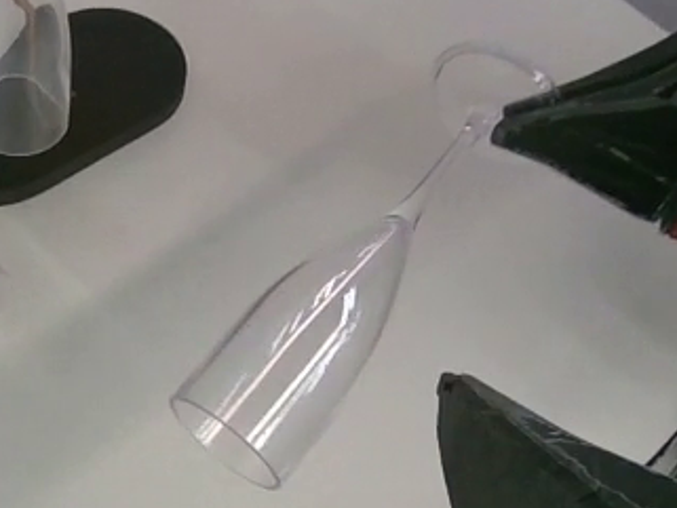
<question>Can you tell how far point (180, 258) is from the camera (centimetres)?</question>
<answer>54.6 centimetres</answer>
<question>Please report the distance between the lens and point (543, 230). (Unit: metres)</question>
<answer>0.634 metres</answer>
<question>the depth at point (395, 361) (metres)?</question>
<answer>0.543 metres</answer>
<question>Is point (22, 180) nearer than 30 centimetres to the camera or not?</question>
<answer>no</answer>
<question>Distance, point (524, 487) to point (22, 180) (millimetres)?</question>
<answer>491 millimetres</answer>
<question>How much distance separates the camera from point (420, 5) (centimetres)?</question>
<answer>74.5 centimetres</answer>
